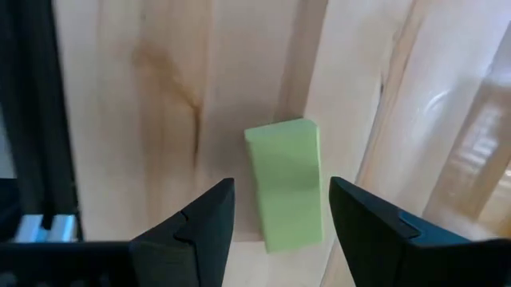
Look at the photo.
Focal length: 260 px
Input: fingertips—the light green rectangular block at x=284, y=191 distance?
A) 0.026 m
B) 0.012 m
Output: B
